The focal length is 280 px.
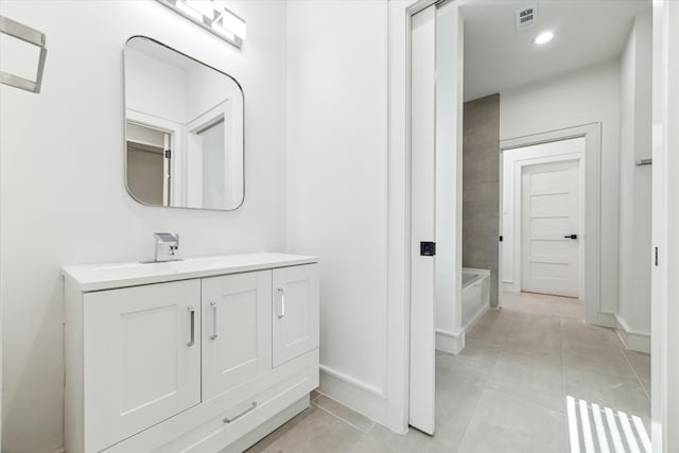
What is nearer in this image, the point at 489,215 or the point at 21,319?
the point at 21,319

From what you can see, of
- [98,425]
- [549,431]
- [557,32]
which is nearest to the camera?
[98,425]

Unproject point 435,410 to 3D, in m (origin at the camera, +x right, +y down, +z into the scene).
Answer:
(0.52, 1.00, 1.51)

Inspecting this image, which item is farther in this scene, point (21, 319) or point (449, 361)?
point (449, 361)

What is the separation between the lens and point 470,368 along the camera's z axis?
1.95 metres

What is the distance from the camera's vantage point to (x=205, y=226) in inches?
57.6

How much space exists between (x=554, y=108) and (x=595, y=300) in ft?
7.09

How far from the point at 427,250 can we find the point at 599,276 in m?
2.76

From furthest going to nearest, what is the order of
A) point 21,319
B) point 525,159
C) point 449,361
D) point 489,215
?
point 525,159, point 489,215, point 449,361, point 21,319

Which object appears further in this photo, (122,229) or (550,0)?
(550,0)

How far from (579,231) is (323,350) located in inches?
172

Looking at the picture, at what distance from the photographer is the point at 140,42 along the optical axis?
4.11ft

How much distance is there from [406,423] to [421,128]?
1436 mm

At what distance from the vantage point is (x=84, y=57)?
43.9 inches

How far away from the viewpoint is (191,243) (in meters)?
1.41

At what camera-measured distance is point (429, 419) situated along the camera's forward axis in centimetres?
131

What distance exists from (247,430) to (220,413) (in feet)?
0.59

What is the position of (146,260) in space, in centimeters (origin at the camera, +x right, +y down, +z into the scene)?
(-87, 15, 125)

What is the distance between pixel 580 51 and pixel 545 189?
7.02ft

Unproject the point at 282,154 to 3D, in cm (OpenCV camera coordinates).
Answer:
(-39, -49, 188)

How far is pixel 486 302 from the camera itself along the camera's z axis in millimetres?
3393

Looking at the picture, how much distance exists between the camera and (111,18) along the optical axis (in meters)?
1.17

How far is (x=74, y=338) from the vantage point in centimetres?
87
